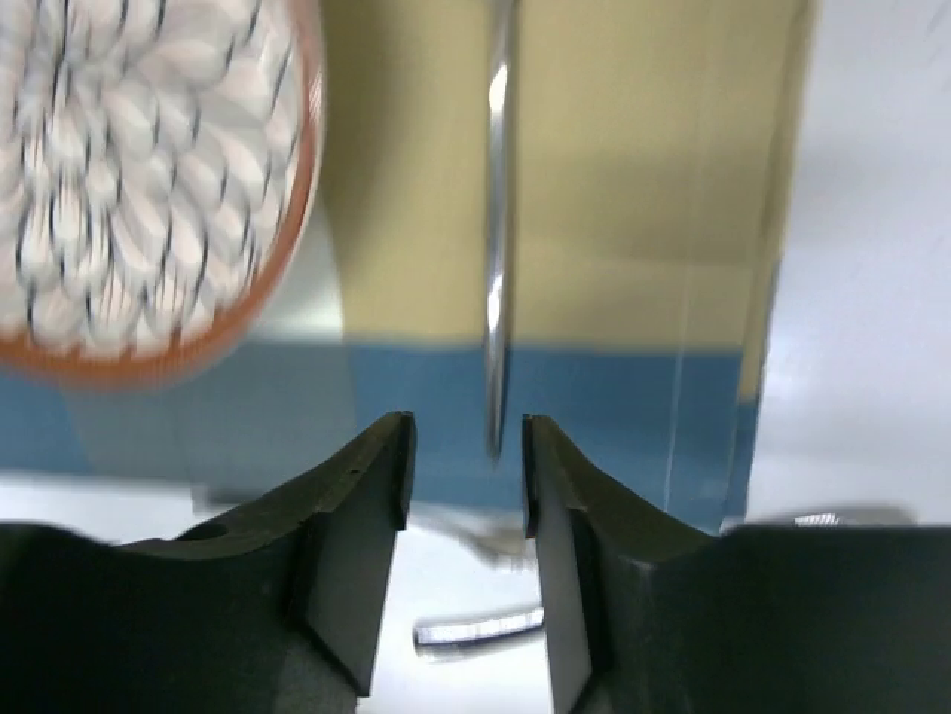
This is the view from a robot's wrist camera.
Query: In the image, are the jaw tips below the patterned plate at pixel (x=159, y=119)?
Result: yes
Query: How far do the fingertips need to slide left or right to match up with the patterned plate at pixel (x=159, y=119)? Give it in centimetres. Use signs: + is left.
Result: 10.5
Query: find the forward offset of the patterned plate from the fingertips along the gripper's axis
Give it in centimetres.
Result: 10.2
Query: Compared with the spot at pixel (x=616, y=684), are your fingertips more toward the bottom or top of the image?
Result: top
